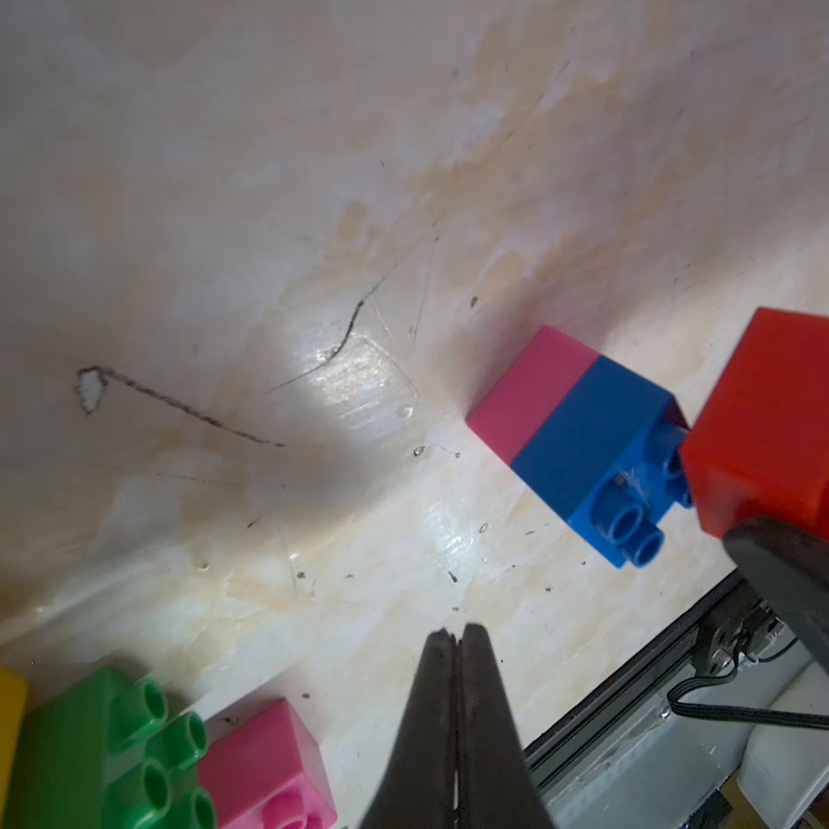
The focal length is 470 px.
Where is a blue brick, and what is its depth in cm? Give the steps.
Location: (600, 462)
Opposite edges: (570, 525), (673, 398)
Apparent span = √((673 - 570)² + (525 - 398)²) = 164 px
Physical span ≈ 3.1 cm
Distance = focal length × physical span / apparent span = 470 × 3.1 / 164 = 8.9 cm
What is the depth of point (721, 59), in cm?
11.2
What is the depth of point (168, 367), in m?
0.078
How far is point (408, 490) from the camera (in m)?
0.118
